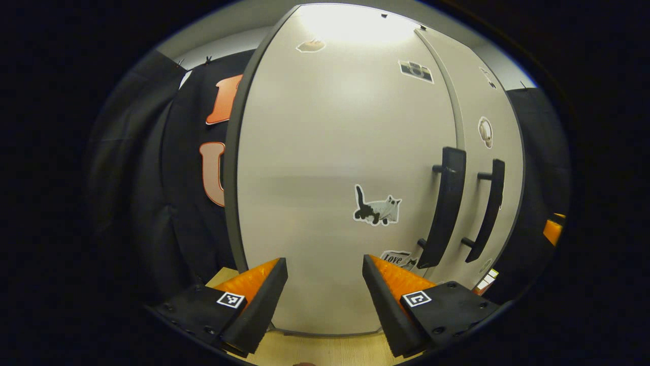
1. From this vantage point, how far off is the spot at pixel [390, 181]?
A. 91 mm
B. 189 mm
B
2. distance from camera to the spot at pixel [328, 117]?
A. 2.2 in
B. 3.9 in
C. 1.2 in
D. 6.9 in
D
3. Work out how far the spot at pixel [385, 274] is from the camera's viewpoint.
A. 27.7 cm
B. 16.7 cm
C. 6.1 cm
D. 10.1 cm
D
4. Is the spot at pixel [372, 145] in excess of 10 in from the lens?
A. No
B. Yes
A
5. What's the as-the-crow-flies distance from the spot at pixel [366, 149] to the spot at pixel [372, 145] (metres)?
0.010 m
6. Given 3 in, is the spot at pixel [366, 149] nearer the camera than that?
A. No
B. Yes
A
